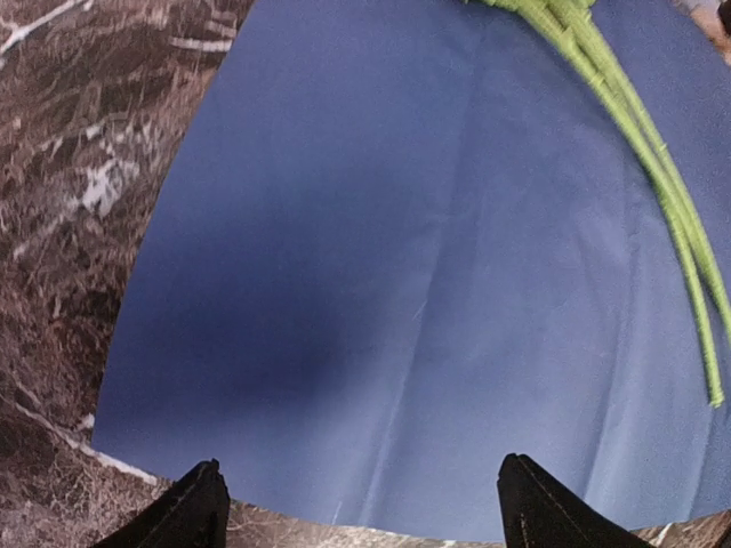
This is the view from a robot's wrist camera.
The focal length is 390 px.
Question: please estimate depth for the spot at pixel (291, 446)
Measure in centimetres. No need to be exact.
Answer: 16

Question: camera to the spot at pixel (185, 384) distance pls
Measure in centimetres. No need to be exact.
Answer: 15

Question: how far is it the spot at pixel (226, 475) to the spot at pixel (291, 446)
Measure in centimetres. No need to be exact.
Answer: 3

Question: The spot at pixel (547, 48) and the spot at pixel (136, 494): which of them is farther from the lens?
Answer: spot at pixel (547, 48)

